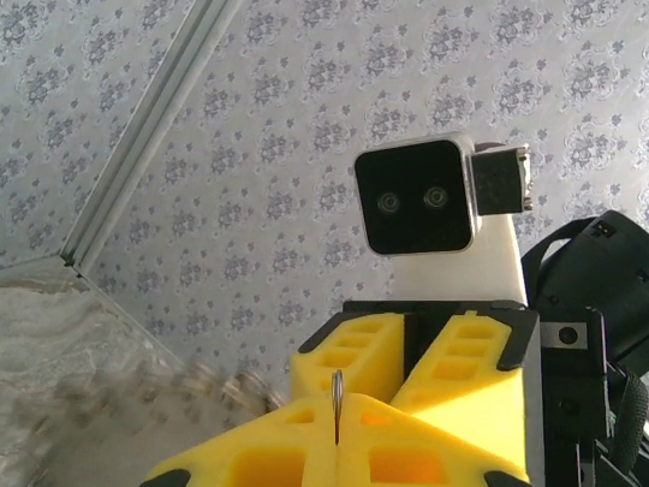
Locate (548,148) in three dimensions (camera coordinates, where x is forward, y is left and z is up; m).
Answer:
(0.612, -0.294, 0.124)

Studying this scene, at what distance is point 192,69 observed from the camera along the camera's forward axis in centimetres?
71.7

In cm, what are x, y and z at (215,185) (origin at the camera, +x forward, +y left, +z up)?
(75.6, 17.4, 9.2)

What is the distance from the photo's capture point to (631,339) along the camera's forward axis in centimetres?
21.4

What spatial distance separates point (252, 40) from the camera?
0.694 meters

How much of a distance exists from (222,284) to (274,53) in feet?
1.219

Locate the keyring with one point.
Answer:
(335, 386)

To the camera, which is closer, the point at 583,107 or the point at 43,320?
the point at 583,107

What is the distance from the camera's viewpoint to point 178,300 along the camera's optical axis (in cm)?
81.5

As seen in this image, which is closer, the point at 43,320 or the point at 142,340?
the point at 43,320

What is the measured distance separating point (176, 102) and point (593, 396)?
71.9 centimetres

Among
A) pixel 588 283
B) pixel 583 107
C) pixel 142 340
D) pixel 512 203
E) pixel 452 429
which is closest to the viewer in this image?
pixel 452 429

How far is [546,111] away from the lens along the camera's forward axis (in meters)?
0.604

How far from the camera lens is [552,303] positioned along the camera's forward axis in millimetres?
221

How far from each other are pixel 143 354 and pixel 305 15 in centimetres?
55.8

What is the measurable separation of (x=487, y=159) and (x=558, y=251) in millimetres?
98

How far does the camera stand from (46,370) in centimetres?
60.1

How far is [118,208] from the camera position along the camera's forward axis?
0.806 metres
